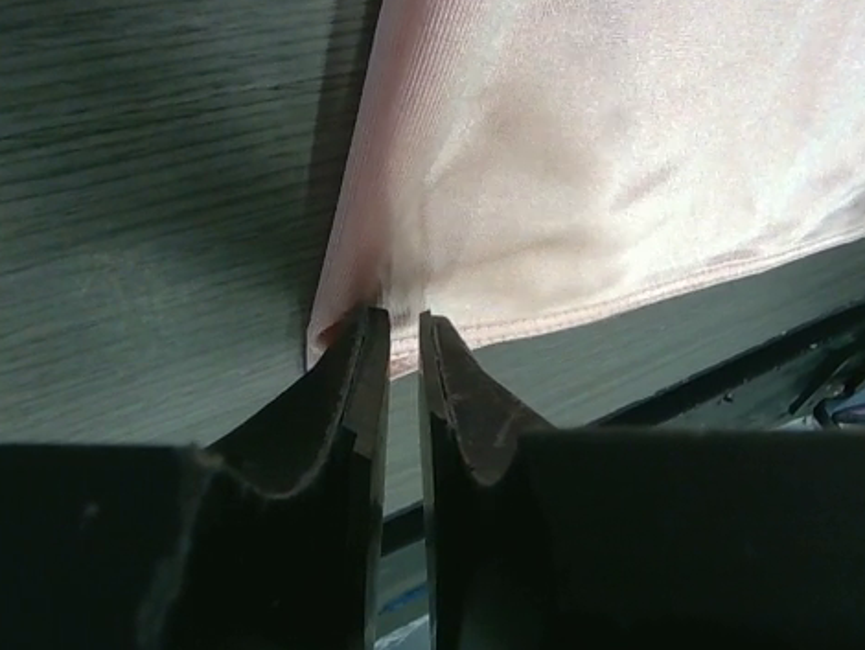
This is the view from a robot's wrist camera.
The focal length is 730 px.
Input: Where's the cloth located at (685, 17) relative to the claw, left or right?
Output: right
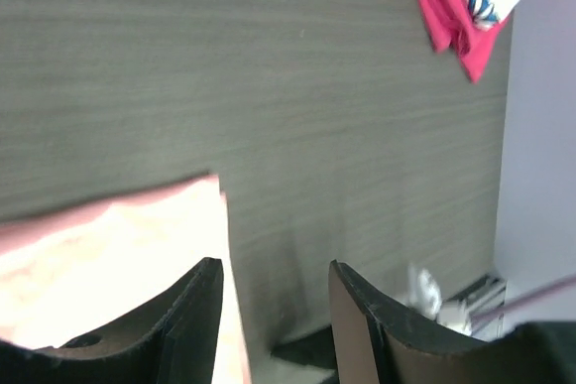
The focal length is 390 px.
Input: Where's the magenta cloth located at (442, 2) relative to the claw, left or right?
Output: right
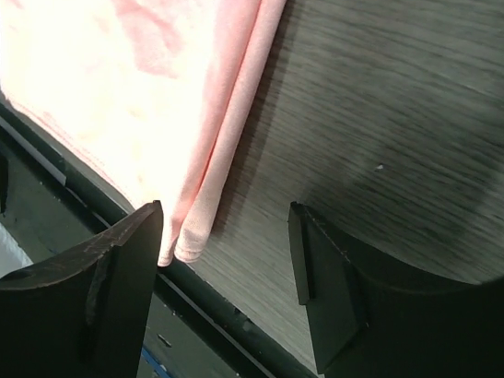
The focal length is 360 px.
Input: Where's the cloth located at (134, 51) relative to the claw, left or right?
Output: left
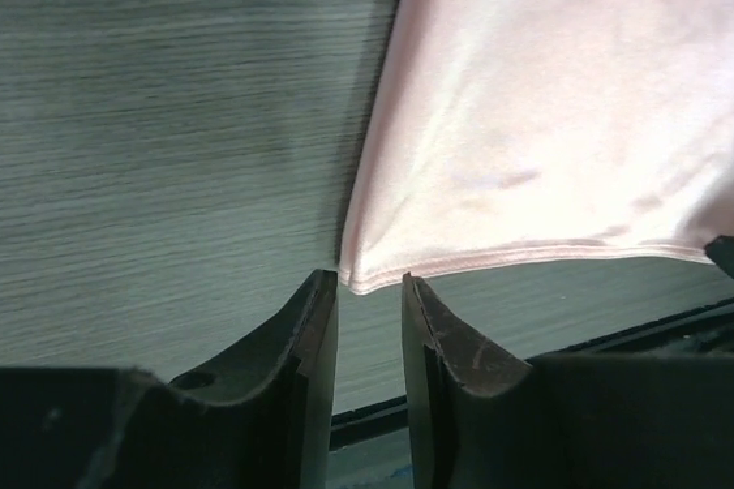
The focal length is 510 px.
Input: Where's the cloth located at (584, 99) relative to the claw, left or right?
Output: right
